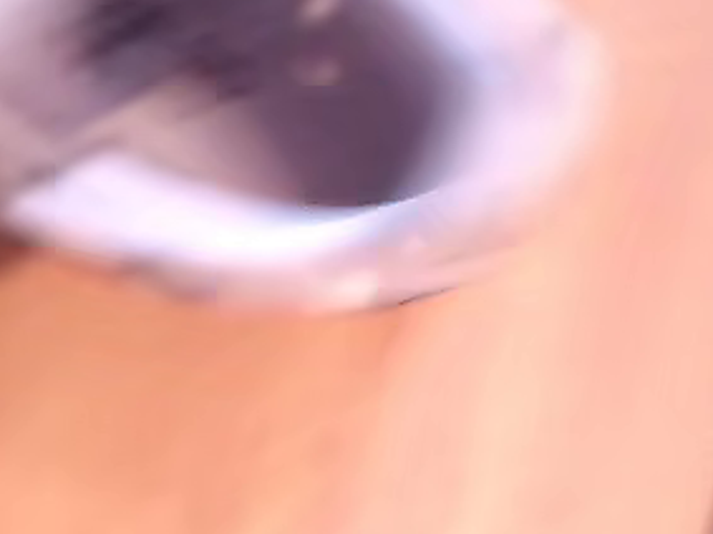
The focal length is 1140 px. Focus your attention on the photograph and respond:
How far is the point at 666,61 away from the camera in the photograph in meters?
0.282

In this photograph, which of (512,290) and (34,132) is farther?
(512,290)

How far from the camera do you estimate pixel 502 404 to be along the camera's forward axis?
278 mm

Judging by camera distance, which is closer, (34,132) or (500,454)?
(34,132)

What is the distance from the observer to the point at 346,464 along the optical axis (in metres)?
0.275

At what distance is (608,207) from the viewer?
28.1 cm

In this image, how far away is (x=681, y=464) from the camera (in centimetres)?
28.0

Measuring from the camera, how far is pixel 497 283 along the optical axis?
279 millimetres

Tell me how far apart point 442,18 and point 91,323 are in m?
0.118

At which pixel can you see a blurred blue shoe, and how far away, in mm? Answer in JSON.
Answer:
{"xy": [170, 66], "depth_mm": 263}

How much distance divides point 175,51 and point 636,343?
0.128 m

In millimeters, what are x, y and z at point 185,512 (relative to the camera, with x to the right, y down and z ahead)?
(-41, 60, 273)

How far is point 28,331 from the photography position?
0.889ft

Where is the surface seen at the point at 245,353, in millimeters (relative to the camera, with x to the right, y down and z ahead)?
(-27, 21, 274)

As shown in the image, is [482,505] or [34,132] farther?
[482,505]

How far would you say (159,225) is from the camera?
197mm

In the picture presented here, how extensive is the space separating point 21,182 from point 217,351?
9.1 centimetres

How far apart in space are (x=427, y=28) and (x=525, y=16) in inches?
3.15
